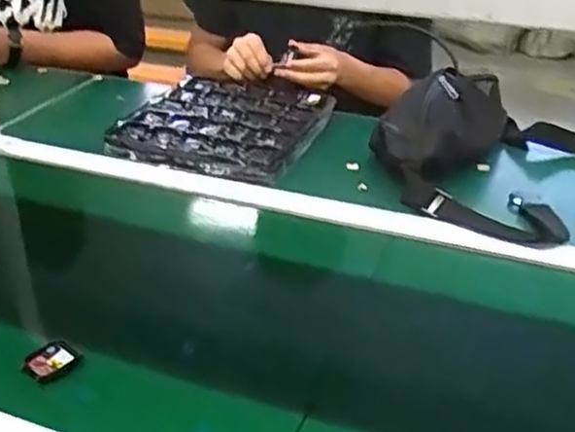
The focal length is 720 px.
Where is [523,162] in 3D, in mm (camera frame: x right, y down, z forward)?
(347, -80, 1066)

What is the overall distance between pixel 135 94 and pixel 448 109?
558 mm

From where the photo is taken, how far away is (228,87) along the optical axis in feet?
3.882

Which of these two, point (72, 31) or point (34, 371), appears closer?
point (34, 371)

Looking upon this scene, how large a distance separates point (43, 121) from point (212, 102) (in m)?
0.290

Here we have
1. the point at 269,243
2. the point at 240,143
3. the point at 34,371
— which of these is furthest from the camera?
the point at 269,243

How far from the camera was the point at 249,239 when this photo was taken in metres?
1.311

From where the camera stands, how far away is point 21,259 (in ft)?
4.065

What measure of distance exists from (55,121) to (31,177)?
13.8cm

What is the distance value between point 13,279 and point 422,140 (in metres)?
0.774

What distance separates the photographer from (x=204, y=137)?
1022 mm

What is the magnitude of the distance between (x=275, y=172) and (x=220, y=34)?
56.2 cm

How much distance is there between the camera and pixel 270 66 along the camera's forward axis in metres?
1.195

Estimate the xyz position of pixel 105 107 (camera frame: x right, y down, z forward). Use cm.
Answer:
(-32.3, -19.2, 126.9)

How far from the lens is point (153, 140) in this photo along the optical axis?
101.3 cm

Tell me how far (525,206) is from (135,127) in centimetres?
55.2

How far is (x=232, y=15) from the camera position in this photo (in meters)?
1.405

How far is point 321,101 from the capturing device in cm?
113.3

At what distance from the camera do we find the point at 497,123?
3.455 feet

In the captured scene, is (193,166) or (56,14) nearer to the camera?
(193,166)

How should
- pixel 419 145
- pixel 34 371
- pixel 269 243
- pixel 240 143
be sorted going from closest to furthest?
pixel 34 371 → pixel 419 145 → pixel 240 143 → pixel 269 243

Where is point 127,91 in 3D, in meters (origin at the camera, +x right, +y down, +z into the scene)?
(-0.277, -0.215, 1.242)

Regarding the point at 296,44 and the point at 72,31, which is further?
the point at 72,31
